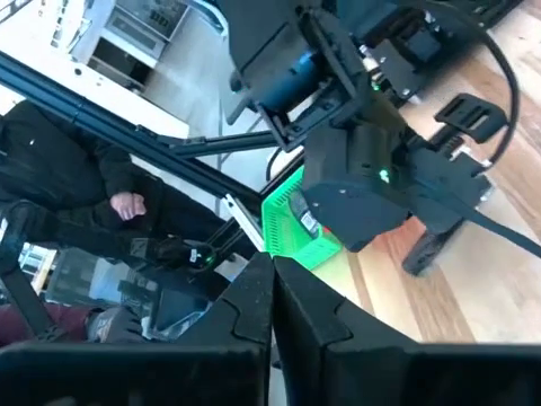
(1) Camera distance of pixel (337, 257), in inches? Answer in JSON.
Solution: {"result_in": 20.7}
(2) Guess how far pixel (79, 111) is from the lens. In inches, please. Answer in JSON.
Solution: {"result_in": 20.5}
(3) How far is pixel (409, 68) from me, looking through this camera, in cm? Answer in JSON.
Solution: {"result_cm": 52.8}
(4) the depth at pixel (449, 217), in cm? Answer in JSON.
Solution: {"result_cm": 30.6}
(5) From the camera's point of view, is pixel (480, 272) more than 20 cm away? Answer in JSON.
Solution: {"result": true}
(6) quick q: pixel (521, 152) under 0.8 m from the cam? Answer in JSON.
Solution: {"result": true}
